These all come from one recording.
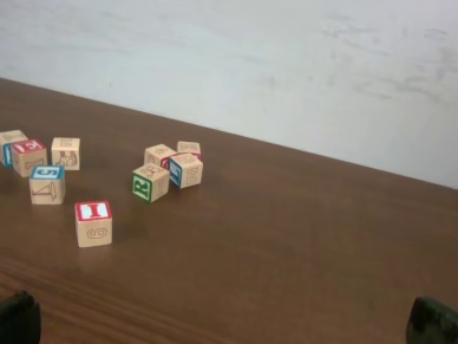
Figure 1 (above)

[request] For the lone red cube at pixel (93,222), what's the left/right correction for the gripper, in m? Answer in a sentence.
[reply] With respect to the gripper tips, the lateral displacement of the lone red cube at pixel (93,222) is 0.116 m left.
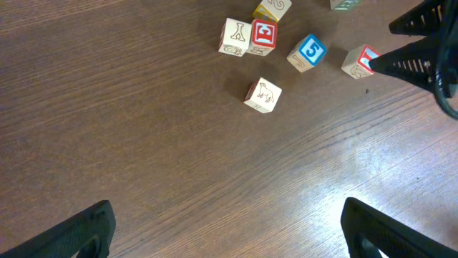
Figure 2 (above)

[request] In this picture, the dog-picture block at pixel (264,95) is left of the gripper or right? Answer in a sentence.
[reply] Compared with the jaws, the dog-picture block at pixel (264,95) is off to the right.
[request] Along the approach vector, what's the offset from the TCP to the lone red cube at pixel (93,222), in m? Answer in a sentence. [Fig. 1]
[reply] The remaining forward travel before the fingers are even with the lone red cube at pixel (93,222) is 0.220 m.
